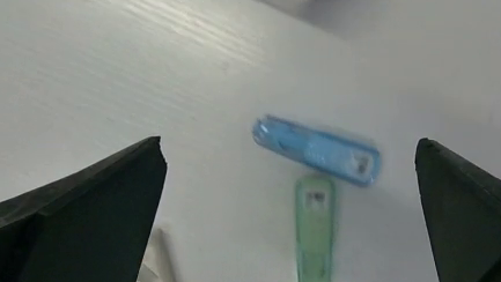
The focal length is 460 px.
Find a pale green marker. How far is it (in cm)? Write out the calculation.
Pixel: (315, 236)
Edge pixels: (295, 239), (333, 239)
Size in the image = 333 - 295 = 38 px
Actual size ≈ 2.5 cm
Distance from the camera = focal length · actual size / size in the image = 460 · 2.5 / 38 = 30.3 cm
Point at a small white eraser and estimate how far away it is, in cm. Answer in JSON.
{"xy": [154, 280], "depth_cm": 29.3}
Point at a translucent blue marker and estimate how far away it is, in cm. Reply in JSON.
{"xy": [316, 150], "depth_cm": 29.4}
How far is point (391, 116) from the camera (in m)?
0.31
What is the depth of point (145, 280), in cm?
29.3
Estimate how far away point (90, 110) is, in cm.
30.3
